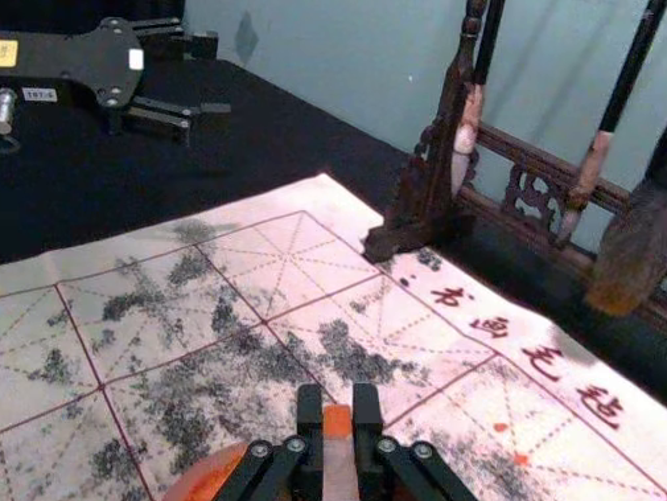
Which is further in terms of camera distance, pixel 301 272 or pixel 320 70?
pixel 320 70

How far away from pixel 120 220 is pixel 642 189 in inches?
13.65

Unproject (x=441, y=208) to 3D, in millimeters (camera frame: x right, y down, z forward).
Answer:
(77, -30, 374)

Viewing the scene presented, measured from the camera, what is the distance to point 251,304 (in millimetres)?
334

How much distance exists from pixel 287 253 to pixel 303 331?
82mm

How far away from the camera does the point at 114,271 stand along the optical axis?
13.69 inches

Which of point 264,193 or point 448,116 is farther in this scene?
point 264,193

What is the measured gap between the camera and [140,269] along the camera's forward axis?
1.159ft

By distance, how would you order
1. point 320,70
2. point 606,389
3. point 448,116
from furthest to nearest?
point 320,70
point 448,116
point 606,389

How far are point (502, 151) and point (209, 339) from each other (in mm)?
210

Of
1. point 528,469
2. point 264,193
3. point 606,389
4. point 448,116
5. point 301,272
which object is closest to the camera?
point 528,469

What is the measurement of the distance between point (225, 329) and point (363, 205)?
18.4 cm

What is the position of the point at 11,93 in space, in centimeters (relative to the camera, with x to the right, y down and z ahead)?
(-18.4, -9.0, 28.5)

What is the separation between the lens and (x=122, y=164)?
477 mm

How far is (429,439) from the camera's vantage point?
0.26 meters

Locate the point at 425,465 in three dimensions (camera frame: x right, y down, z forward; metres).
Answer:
(0.023, 0.053, 0.131)

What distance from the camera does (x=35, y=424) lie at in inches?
9.73

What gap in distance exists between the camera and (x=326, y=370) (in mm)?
292

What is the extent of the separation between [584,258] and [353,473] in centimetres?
21.3

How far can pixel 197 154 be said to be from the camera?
20.05 inches

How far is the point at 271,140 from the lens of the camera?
0.55 metres

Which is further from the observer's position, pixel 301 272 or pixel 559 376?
pixel 301 272

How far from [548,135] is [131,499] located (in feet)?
1.26
